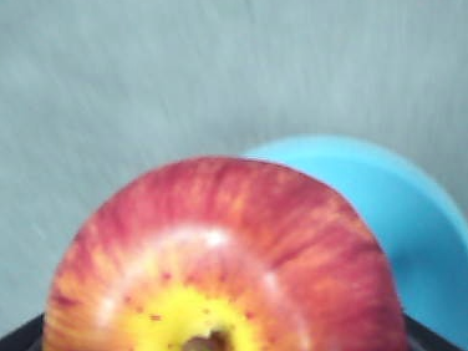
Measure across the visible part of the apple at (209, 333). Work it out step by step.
Physical span ≈ 6.4 cm
Edge pixels: (44, 333), (405, 333)
Apparent span = 405 - 44 = 361 px
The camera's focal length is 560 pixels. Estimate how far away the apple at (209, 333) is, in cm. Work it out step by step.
Depth = focal length · physical span / apparent span = 560 · 6.4 / 361 = 9.9 cm
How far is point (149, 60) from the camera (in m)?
0.313
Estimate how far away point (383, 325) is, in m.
0.095
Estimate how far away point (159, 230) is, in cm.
9.7
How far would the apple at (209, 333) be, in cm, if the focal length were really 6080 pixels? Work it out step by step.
Depth = focal length · physical span / apparent span = 6080 · 6.4 / 361 = 107.8 cm
